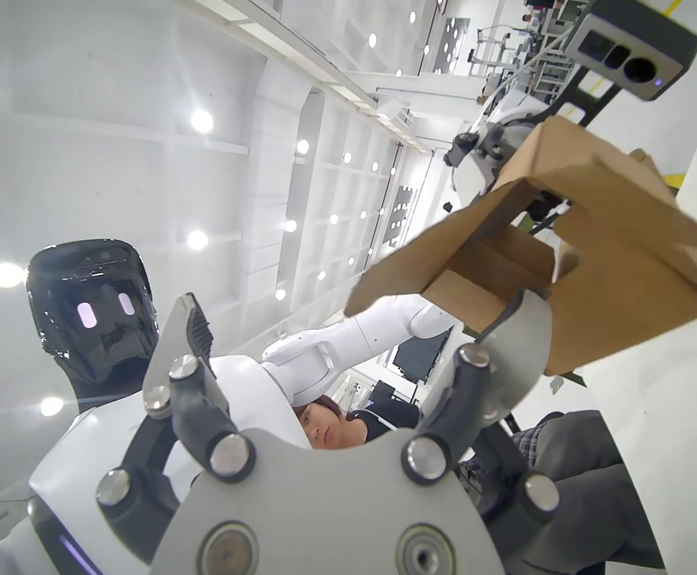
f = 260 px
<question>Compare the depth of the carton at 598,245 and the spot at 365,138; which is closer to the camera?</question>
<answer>The carton at 598,245</answer>
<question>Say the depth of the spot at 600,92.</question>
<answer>About 0.17 m</answer>
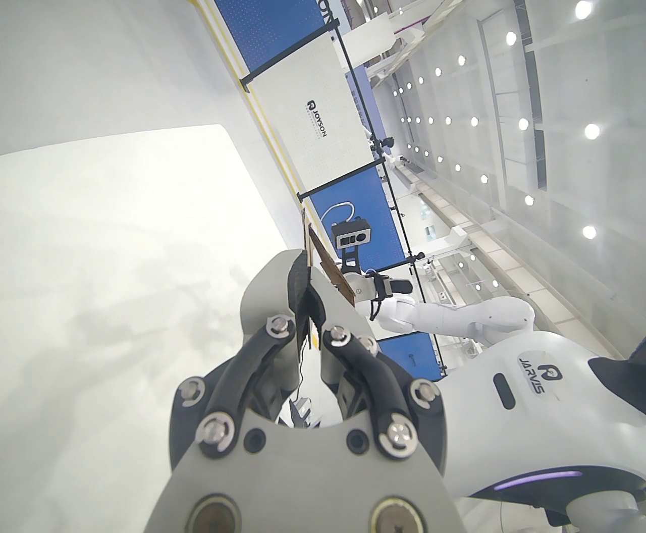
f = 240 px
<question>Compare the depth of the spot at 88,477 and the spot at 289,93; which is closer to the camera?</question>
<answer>The spot at 88,477</answer>
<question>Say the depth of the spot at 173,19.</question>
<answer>About 1.72 m</answer>
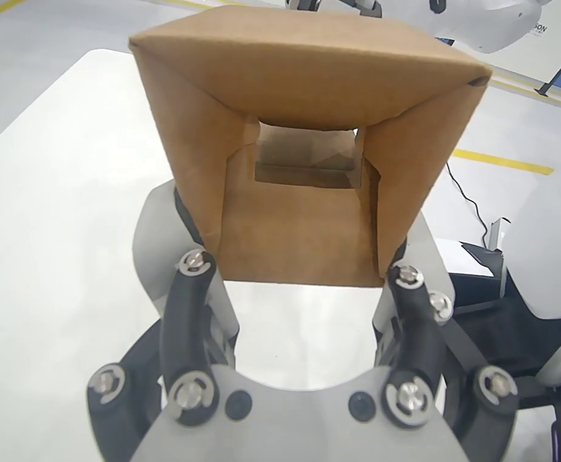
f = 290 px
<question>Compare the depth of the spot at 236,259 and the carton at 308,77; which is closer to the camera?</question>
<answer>The carton at 308,77</answer>
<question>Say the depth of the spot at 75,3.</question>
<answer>About 2.04 m</answer>
